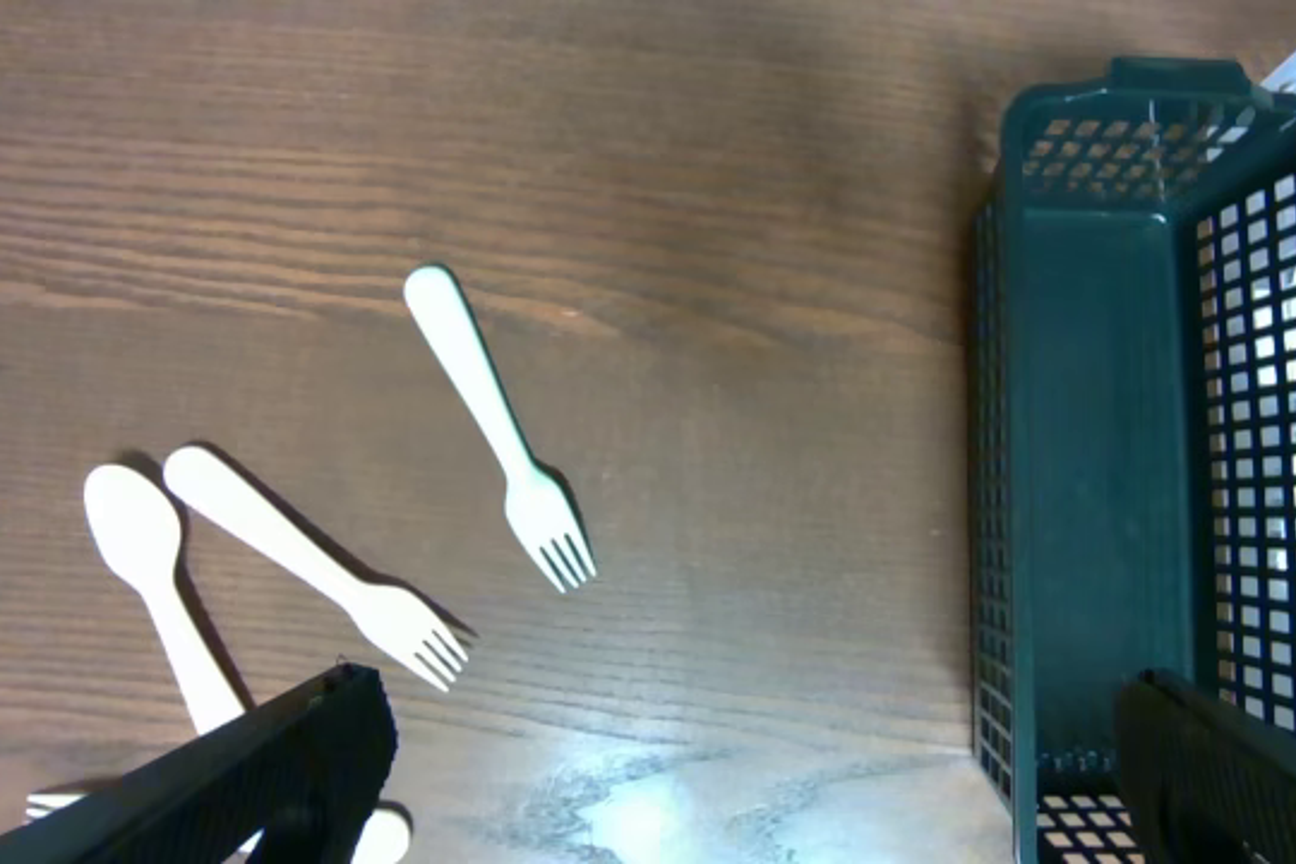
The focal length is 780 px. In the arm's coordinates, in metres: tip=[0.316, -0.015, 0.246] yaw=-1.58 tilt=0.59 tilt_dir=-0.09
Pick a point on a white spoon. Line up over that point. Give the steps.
White spoon: at (130, 514)
Where the gripper would land: (708, 582)
Error right in the picture ≈ -0.253 m
Error up in the picture ≈ 0.027 m
Picture right, in the arm's axes = (cos(yaw), sin(yaw)) = (cos(-1.58), sin(-1.58)) = (-0.009, -1.000)
Picture up, in the arm's axes = (-sin(yaw), cos(yaw)) = (1.000, -0.009)
Move = error right × picture right + error up × picture up = -0.253 × (-0.009, -1.000) + 0.027 × (1.000, -0.009) = (0.029, 0.253) m
Target = tip + move = (0.316, -0.015) + (0.029, 0.253) = (0.345, 0.238) m
Length of the move = √(0.029² + 0.253²) = 0.255 m
Lined up before the move (within 0.02 m)? 0.255 ≥ 0.02, so no
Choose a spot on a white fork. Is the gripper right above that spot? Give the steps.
White fork: at (541, 517)
Where the gripper would land: (708, 582)
Error right in the picture ≈ -0.074 m
Error up in the picture ≈ 0.028 m
Picture right, in the arm's axes = (cos(yaw), sin(yaw)) = (cos(-1.58), sin(-1.58)) = (-0.009, -1.000)
Picture up, in the arm's axes = (-sin(yaw), cos(yaw)) = (1.000, -0.009)
Move = error right × picture right + error up × picture up = -0.074 × (-0.009, -1.000) + 0.028 × (1.000, -0.009) = (0.029, 0.074) m
Target = tip + move = (0.316, -0.015) + (0.029, 0.074) = (0.345, 0.059) m
Length of the move = √(0.029² + 0.074²) = 0.079 m
Lined up (within 0.02 m)? 0.079 ≥ 0.02, so no
